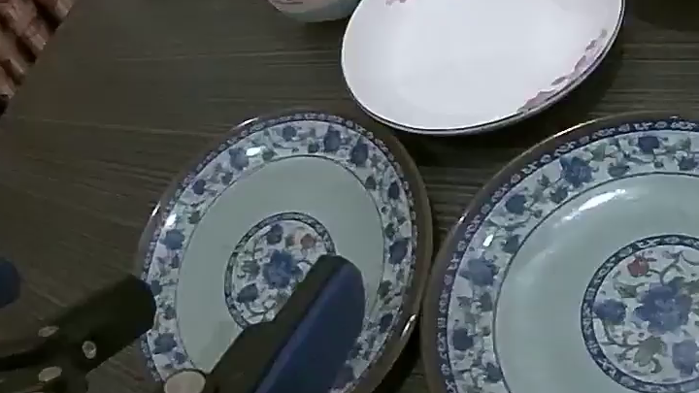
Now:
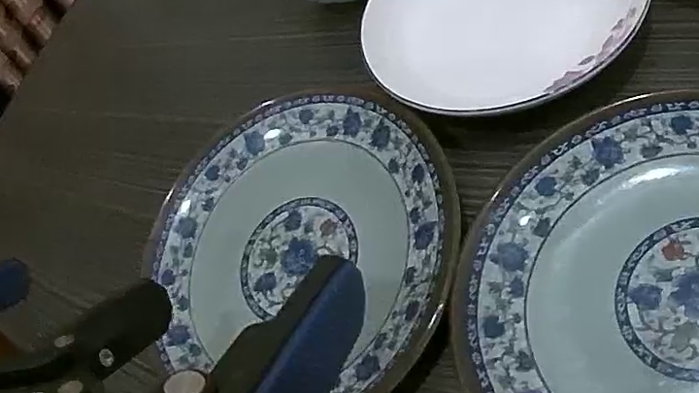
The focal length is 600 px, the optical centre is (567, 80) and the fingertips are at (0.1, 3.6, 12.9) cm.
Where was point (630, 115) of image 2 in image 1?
[598, 135]
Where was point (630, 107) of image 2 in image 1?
[598, 127]
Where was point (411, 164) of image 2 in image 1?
[387, 181]
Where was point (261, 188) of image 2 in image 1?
[245, 203]
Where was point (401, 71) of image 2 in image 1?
[379, 90]
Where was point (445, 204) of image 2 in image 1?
[418, 220]
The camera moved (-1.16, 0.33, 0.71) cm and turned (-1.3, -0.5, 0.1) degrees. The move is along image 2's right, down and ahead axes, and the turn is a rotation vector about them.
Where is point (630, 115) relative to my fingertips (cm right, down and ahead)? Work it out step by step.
Match in image 1: (598, 135)
Lens distortion: small
With the camera's turn undone = (598, 135) rotated by (1.3, 0.5, -0.1) degrees = (603, 121)
Shift in x = 603 - 630 = -27 px
Pixels from centre = 603 - 567 = 36 px
Depth = (focal length × move right - pixels from centre × move ahead) / shift = (600 × (-1.16) - 36 × 0.71) / (-27) = (-696 - 25.56) / (-27) = -721.56 / (-27) = 26.7 cm
Right of the camera = (x - centre x) × depth / focal length = (630 - 567) × 26.7 / 600 = 2.8 cm
Down from the camera = (y - centre y) × depth / focal length = (115 - 80) × 26.7 / 600 = 1.6 cm
Offset = (right, down, depth) - fingertips = (2.8, 1.6, 26.7) - (0.1, 3.6, 12.9) = (2.7, -2.0, 13.8) cm
Would the fingertips close on that exact spot? no
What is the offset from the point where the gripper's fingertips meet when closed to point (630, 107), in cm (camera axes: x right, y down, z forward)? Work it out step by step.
Match in image 1: (598, 127)
Lens distortion: small
With the camera's turn undone = (598, 127) rotated by (1.3, 0.5, -0.1) degrees = (603, 113)
Shift in x = 603 - 630 = -27 px
Pixels from centre = 603 - 567 = 36 px
Depth = (focal length × move right - pixels from centre × move ahead) / shift = (600 × (-1.16) - 36 × 0.71) / (-27) = (-696 - 25.56) / (-27) = -721.56 / (-27) = 26.7 cm
Right of the camera = (x - centre x) × depth / focal length = (630 - 567) × 26.7 / 600 = 2.8 cm
Down from the camera = (y - centre y) × depth / focal length = (107 - 80) × 26.7 / 600 = 1.2 cm
Offset = (right, down, depth) - fingertips = (2.8, 1.2, 26.7) - (0.1, 3.6, 12.9) = (2.7, -2.4, 13.8) cm
Would the fingertips close on that exact spot? no
